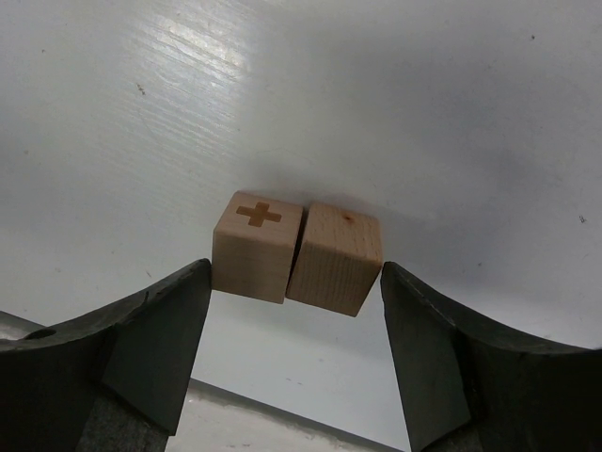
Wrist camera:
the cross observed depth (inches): 5.2
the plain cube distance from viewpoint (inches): 5.1
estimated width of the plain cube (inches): 1.2
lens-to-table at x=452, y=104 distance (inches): 5.0
